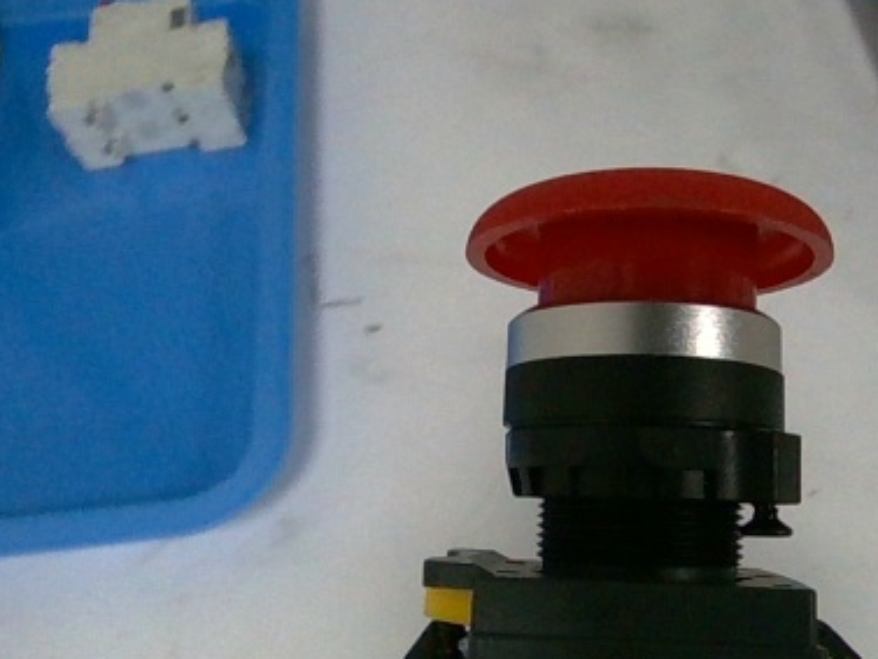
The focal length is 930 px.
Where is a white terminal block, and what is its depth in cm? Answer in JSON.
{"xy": [152, 82], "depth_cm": 39.4}
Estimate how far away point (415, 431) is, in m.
0.349
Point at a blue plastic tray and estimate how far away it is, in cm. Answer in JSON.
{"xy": [147, 385], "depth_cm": 35.8}
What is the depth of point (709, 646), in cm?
7.6
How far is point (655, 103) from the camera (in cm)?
43.0
